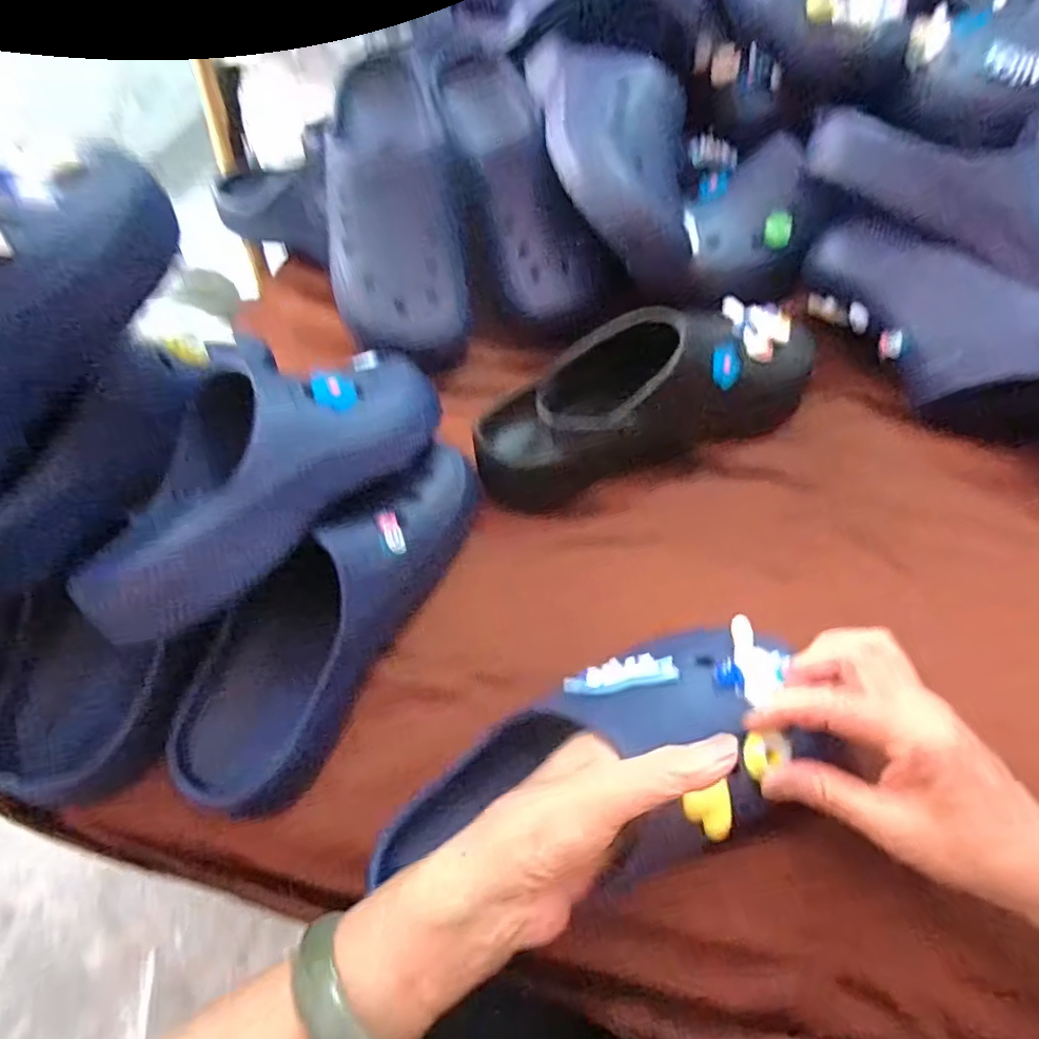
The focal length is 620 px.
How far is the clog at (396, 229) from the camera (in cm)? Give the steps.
Edge pixels: (388, 48), (429, 372)
Actual size ~ 28.1 cm
Size in pixels = sqrt((429 - 388)**2 + (372 - 48)**2) = 327 px
Distance = focal length * actual size / size in pixels = 620 * 28.1 / 327 = 53.3 cm
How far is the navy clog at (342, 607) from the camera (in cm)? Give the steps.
Edge pixels: (445, 443), (211, 811)
Actual size ~ 26.4 cm
Size in pixels = sqrt((445 - 211)**2 + (811 - 443)**2) = 436 px
Distance = focal length * actual size / size in pixels = 620 * 26.4 / 436 = 37.5 cm
